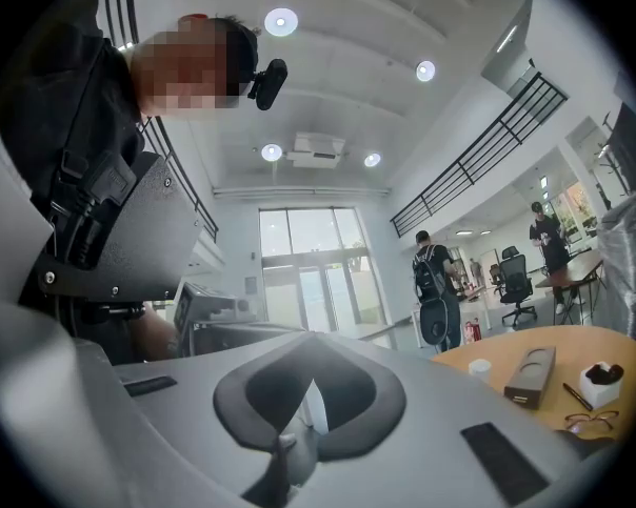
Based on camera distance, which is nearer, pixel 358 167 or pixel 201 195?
pixel 201 195

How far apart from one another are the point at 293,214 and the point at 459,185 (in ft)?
20.945

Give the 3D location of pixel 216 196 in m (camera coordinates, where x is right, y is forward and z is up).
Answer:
(-3.943, 5.328, 2.235)

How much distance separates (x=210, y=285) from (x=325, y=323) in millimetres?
4243

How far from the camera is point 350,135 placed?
5.204 meters

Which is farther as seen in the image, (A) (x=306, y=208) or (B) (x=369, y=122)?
(A) (x=306, y=208)

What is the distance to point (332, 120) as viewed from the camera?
4617 mm

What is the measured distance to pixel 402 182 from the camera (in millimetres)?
6416

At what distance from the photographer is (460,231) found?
5401mm

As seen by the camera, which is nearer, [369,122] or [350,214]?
[369,122]

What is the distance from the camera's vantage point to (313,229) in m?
6.676

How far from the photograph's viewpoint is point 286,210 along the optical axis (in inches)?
261.86

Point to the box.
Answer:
(534, 373)

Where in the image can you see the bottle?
(481, 369)

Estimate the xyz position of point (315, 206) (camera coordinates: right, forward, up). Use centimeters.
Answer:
(-11.8, 703.0, 215.5)

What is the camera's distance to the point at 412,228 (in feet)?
20.398

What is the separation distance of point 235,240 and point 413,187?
293.49 inches

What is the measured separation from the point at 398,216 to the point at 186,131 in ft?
27.994

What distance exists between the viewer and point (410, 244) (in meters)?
6.416
